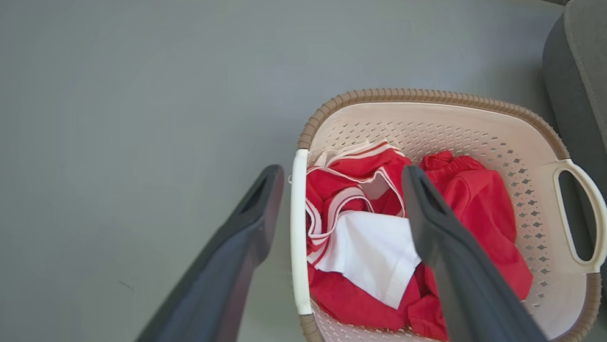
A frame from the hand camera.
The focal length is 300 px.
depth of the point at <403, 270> 10.0 in
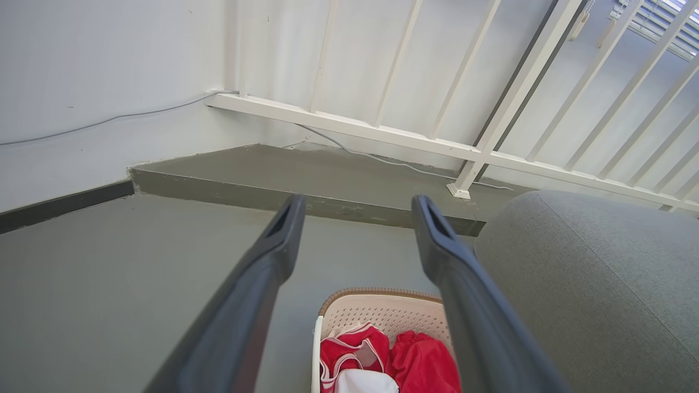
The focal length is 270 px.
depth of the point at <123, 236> 23.0 in
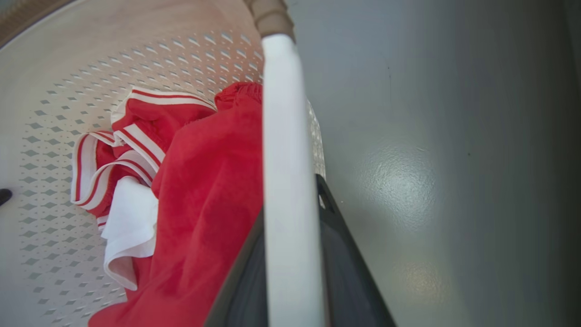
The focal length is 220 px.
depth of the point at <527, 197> 6.3 in
